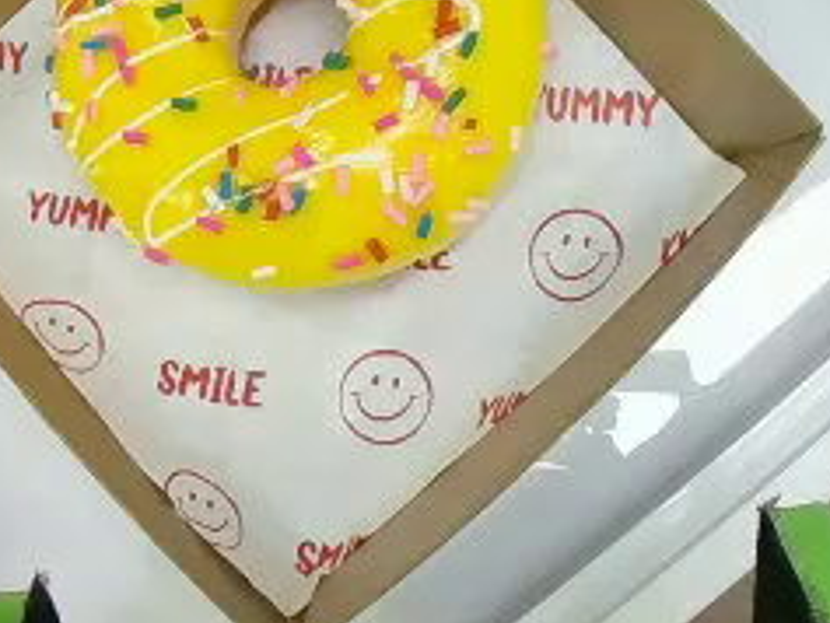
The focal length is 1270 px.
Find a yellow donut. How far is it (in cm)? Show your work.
Pixel: (344, 173)
Endpoints: (57, 36), (544, 36)
Size in pixels = 544 − 57 = 487 px
Actual size ≈ 8.7 cm
Depth = focal length × actual size ÷ size in pixels = 1270 × 8.7 ÷ 487 = 22.7 cm
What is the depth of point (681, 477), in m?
0.215
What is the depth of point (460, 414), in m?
0.230
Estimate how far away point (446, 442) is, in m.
0.230
